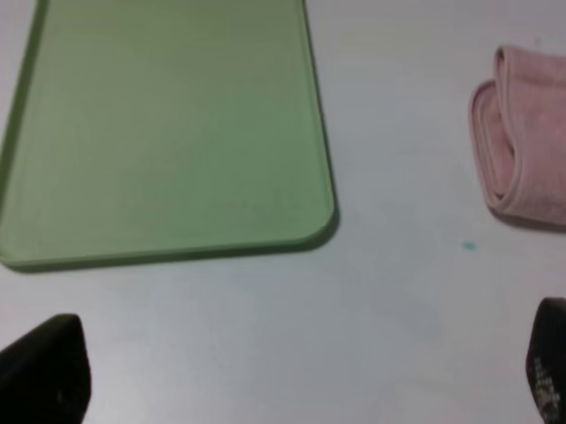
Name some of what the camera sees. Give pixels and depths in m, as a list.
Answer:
- tray (169, 124): 0.462 m

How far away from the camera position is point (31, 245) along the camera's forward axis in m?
0.40

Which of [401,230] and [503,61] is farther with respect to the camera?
[503,61]

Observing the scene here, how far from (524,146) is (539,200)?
4.5cm

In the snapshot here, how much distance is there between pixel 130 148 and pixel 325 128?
0.542 ft

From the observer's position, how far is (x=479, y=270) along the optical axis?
1.277 ft

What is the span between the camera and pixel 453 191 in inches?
16.78

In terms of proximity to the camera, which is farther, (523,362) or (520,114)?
(520,114)

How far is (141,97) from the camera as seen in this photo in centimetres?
47.8

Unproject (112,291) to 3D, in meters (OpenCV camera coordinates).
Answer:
(-0.120, 0.058, 0.384)

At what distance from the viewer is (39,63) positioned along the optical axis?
502mm

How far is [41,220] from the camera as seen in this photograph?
41.3 cm

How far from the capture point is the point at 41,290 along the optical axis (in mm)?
385

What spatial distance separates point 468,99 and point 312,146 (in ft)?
0.49

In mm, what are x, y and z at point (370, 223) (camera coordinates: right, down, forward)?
(68, 10, 411)

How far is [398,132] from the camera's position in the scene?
1.504ft

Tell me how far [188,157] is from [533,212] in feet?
0.88

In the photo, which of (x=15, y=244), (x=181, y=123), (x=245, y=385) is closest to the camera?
(x=245, y=385)
